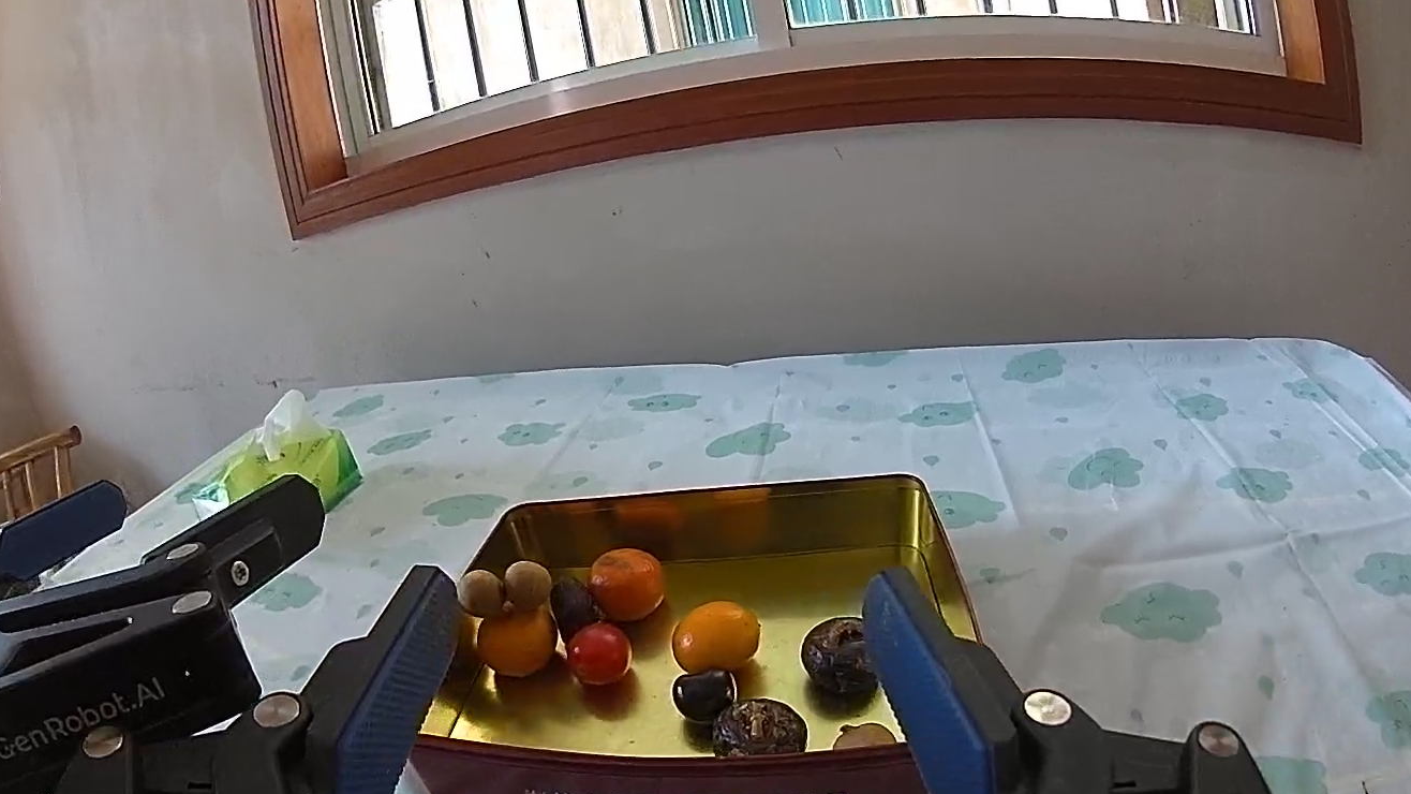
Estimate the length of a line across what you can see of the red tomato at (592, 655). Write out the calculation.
True span ≈ 3.1 cm
Opposite edges: (566, 655), (632, 655)
Span in the image = 632 - 566 = 66 px
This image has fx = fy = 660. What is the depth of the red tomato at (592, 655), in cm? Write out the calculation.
Distance from the camera = focal length * true span / span in the image = 660 * 3.1 / 66 = 31.0 cm
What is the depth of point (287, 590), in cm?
41.1
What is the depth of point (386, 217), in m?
0.87
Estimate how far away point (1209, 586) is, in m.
0.25
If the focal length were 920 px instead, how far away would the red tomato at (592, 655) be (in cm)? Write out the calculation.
Distance from the camera = focal length * true span / span in the image = 920 * 3.1 / 66 = 43.2 cm
